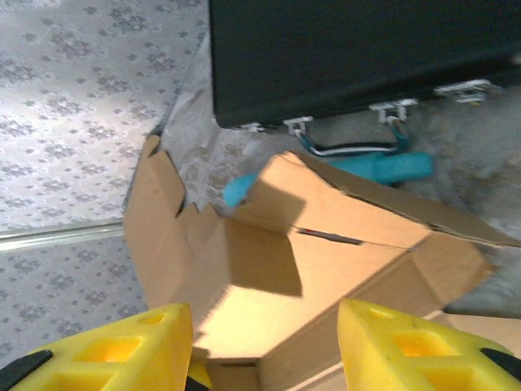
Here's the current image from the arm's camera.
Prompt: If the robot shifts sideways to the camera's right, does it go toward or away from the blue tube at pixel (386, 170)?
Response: Toward

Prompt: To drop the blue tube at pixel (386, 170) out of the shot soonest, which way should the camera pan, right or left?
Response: Left

